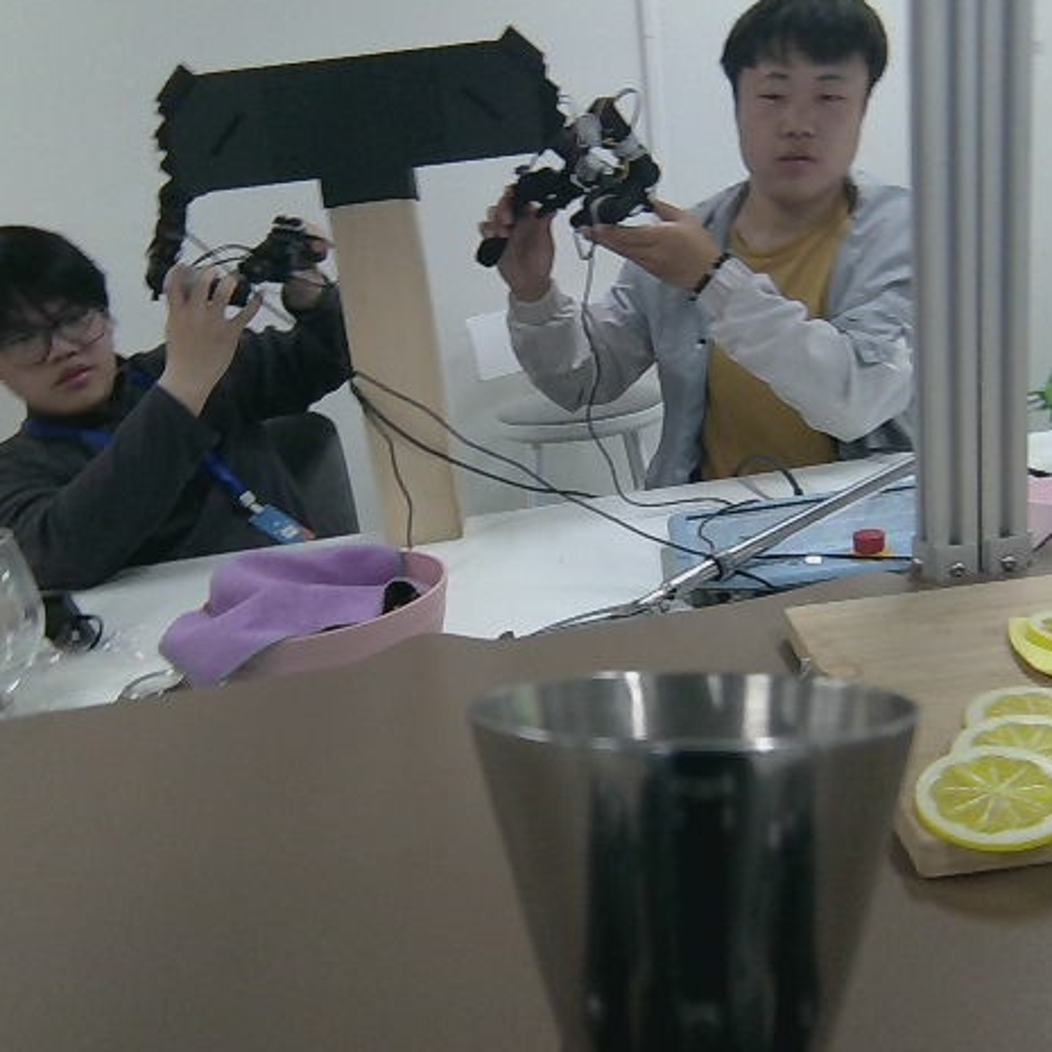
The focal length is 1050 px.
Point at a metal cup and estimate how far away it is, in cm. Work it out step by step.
Pixel: (695, 820)
Opposite edges: (512, 861), (874, 861)
Span in pixels = 874 - 512 = 362 px
Real span: about 5.4 cm
Distance from the camera = focal length * real span / span in pixels = 1050 * 5.4 / 362 = 15.7 cm
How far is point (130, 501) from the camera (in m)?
1.22
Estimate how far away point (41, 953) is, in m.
0.42
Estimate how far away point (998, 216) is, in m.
0.60
